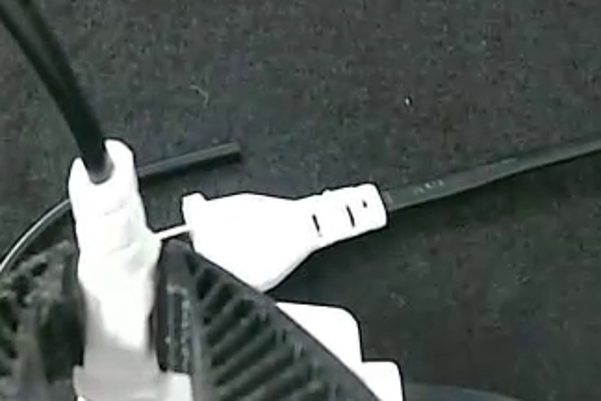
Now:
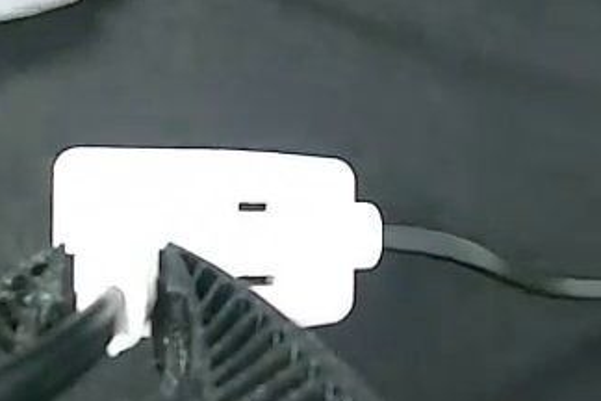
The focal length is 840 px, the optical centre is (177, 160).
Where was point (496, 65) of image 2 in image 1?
out of view
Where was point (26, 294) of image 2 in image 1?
on the gripper
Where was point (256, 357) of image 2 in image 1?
on the gripper
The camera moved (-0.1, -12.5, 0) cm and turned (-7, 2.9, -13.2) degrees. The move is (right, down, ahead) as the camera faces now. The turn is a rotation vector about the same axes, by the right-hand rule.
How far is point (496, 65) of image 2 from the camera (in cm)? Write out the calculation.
Same point in image 1: out of view, so can't triangulate
Depth by eye ≈ 23.4 cm
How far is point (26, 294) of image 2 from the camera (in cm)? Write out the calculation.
Same point in image 1: it moves with the camera, so can't triangulate
Depth by eye ≈ 11.7 cm
